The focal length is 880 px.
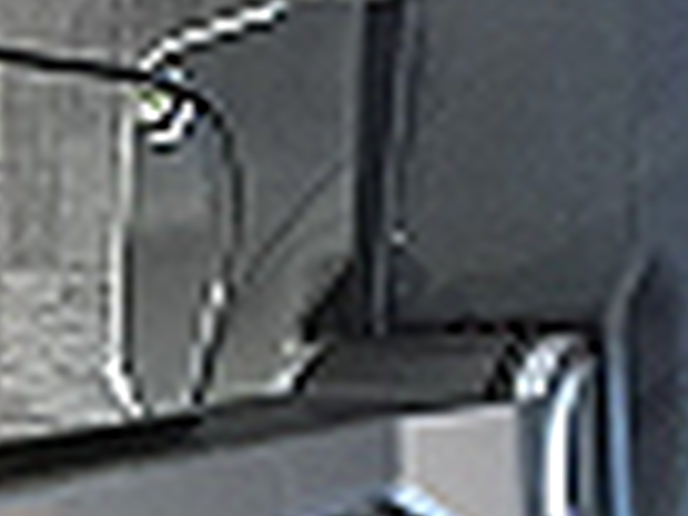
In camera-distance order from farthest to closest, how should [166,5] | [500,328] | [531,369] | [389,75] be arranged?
[166,5]
[389,75]
[500,328]
[531,369]

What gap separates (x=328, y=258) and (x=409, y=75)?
0.143 m

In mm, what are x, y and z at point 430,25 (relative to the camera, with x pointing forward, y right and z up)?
(631, 62, 163)

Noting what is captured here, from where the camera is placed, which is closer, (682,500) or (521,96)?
(682,500)

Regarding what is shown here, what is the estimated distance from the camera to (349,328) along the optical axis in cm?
57.4

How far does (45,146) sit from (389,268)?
2.418 ft

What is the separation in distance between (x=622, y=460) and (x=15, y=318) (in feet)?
3.264

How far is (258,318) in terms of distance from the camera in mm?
626

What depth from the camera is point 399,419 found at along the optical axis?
0.338 meters

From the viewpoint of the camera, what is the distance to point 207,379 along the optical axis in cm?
64.7

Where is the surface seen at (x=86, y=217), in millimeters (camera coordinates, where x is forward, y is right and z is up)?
(1147, -315, 48)

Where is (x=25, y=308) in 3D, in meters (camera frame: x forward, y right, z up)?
(1.221, -0.415, -0.069)

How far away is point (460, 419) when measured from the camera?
357 millimetres

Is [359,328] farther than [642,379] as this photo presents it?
Yes

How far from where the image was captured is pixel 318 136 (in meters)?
0.619

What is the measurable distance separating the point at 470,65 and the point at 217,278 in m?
0.233

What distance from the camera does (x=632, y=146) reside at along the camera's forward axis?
509mm

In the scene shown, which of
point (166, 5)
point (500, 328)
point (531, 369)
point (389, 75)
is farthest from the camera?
point (166, 5)

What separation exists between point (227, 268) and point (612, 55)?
30.1cm

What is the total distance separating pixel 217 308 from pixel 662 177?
329mm

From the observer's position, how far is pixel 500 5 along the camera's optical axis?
59.8 centimetres

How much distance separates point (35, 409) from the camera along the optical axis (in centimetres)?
121.4

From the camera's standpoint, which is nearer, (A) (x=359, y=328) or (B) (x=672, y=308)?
(B) (x=672, y=308)
